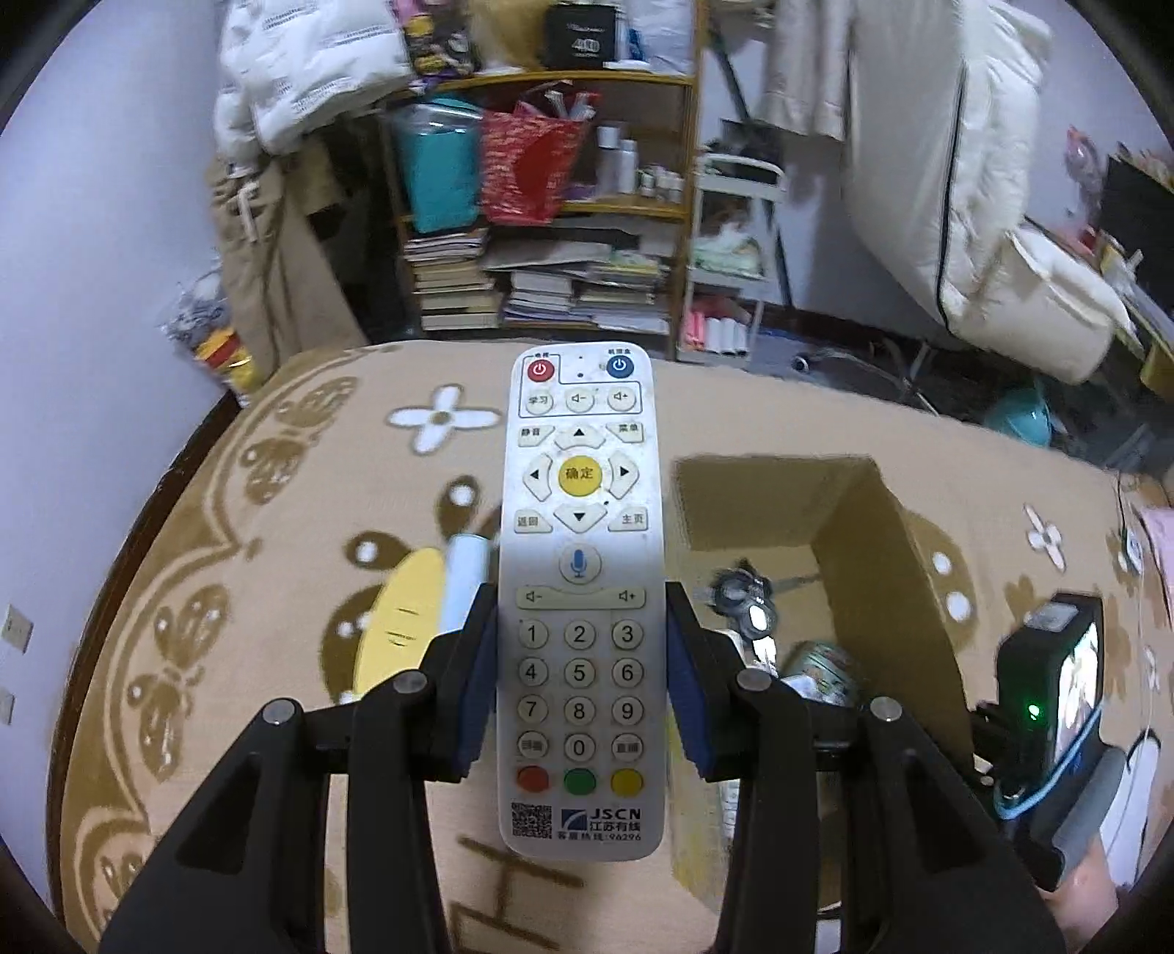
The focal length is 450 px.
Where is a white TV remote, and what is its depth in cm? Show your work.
Position in the image: (580, 514)
Opposite edges: (499, 601), (664, 601)
Span in pixels = 664 - 499 = 165 px
True span ~ 4.0 cm
Depth = focal length * true span / span in pixels = 450 * 4.0 / 165 = 10.9 cm
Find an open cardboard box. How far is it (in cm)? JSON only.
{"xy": [874, 558], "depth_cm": 25.1}
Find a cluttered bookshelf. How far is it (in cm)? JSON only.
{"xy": [544, 221], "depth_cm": 85.1}
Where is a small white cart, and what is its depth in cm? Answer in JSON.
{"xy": [734, 243], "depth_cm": 92.6}
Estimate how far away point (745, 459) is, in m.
0.250
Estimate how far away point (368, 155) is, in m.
0.859
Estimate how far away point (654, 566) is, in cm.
10.6
